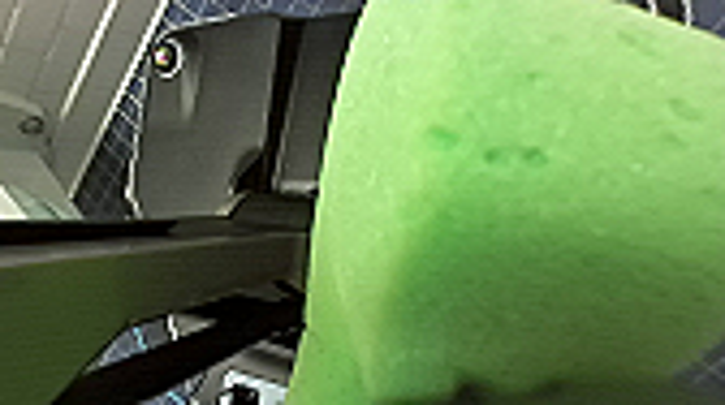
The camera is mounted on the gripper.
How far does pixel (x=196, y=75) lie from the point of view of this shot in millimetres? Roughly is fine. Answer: 527 mm
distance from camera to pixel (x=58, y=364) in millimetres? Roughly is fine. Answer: 121 mm
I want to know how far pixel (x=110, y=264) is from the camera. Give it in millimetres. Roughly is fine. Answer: 132 mm
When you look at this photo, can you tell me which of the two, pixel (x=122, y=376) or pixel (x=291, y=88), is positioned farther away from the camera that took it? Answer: pixel (x=291, y=88)
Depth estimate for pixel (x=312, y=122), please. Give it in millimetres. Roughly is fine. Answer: 488 mm
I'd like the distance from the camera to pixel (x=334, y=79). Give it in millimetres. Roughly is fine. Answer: 492 mm
